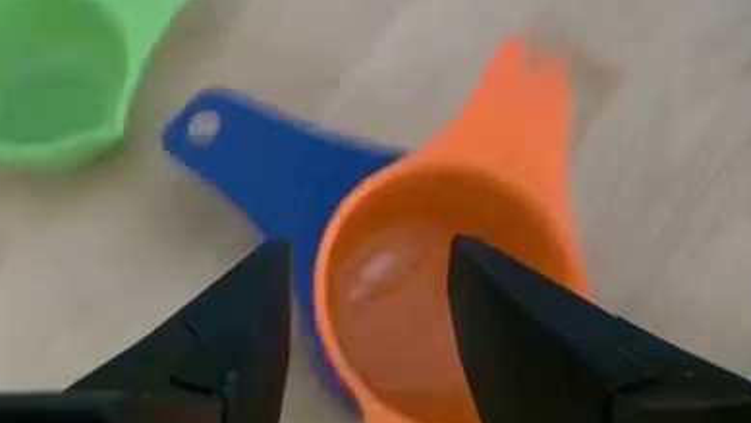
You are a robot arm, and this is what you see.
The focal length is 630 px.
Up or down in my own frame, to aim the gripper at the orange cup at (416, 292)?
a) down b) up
a
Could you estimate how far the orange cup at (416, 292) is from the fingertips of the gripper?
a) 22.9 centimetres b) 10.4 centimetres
b
